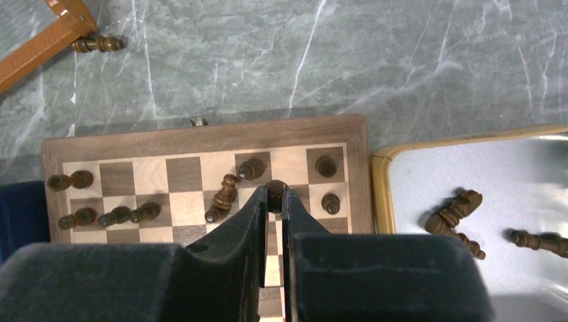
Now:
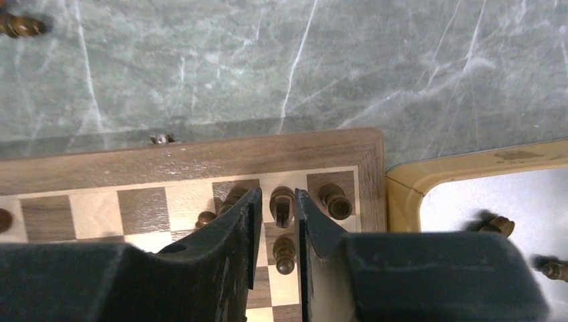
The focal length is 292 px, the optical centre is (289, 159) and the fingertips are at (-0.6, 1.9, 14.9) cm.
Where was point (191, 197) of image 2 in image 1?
[219, 165]
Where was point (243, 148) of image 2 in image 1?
[258, 128]
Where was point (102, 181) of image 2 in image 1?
[155, 151]
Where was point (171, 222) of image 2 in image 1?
[203, 183]
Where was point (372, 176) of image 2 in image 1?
[357, 150]
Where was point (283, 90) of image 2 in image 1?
[291, 88]
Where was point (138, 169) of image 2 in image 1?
[182, 143]
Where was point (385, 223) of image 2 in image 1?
[369, 189]
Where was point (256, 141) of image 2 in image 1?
[268, 123]
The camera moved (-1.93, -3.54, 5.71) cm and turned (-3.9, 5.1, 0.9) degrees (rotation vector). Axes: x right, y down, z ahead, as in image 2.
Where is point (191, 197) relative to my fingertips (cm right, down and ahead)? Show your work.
Match in image 1: (219, 165)
Lens distortion: small
Without the rotation = (219, 165) rotated by (3.9, -5.1, -0.9) degrees = (191, 146)
Parallax in y = 146 - 197 = -51 px
Pixels from centre = 146 - 159 = -13 px
Depth = (focal length × move down - pixels from centre × move ahead) / parallax = (292 × (-3.54) - (-13) × 5.71) / (-51) = (-1033.68 - (-74.23)) / (-51) = -959.45 / (-51) = 18.8 cm
Right of the camera = (x - centre x) × depth / focal length = (191 - 289) × 18.8 / 292 = -6.3 cm
Down from the camera = (y - centre y) × depth / focal length = (197 - 159) × 18.8 / 292 = 2.4 cm
From the fingertips = (right, down, depth) - fingertips = (-6.3, 2.4, 18.8) - (-0.6, 1.9, 14.9) = (-5.7, 0.5, 3.9) cm
Would the fingertips close on that exact spot? no
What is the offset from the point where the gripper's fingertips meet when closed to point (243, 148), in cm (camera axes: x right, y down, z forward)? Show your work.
Match in image 1: (258, 128)
Lens distortion: small
Without the rotation = (258, 128) rotated by (3.9, -5.1, -0.9) degrees = (230, 108)
Parallax in y = 108 - 148 = -40 px
Pixels from centre = 108 - 159 = -51 px
Depth = (focal length × move down - pixels from centre × move ahead) / parallax = (292 × (-3.54) - (-51) × 5.71) / (-40) = (-1033.68 - (-291.21)) / (-40) = -742.47 / (-40) = 18.6 cm
Right of the camera = (x - centre x) × depth / focal length = (243 - 289) × 18.6 / 292 = -2.9 cm
Down from the camera = (y - centre y) × depth / focal length = (148 - 159) × 18.6 / 292 = -0.7 cm
From the fingertips = (right, down, depth) - fingertips = (-2.9, -0.7, 18.6) - (-0.6, 1.9, 14.9) = (-2.3, -2.6, 3.7) cm
Would the fingertips close on that exact spot? no
